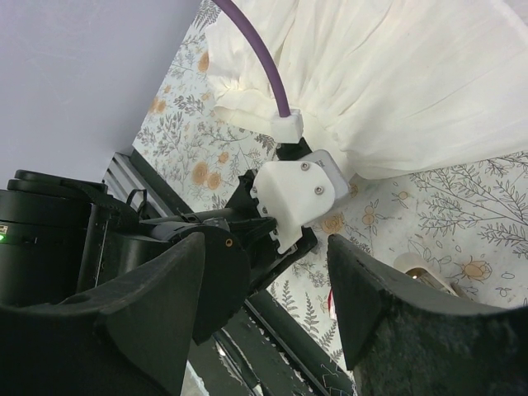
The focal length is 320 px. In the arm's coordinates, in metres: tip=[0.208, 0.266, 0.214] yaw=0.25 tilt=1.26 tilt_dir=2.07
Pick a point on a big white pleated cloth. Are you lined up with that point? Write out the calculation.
Big white pleated cloth: at (404, 87)
Spot straight below the gripper: (404, 272)
Gap right in the image ~ 0.033 m
Gap up in the image ~ 0.167 m
Image right, in the arm's axes = (cos(yaw), sin(yaw)) = (cos(0.25), sin(0.25)) = (0.969, 0.247)
Image up, in the arm's axes = (-sin(yaw), cos(yaw)) = (-0.247, 0.969)
Move = gap right * image right + gap up * image up = 0.033 * (0.969, 0.247) + 0.167 * (-0.247, 0.969) = (-0.009, 0.170) m
Target = tip + move = (0.208, 0.266) + (-0.009, 0.170) = (0.199, 0.436) m
Length of the move = sqrt((-0.009)**2 + 0.170**2) = 0.170 m
Lined up (within 0.02 m)? 0.170 >= 0.02, so no
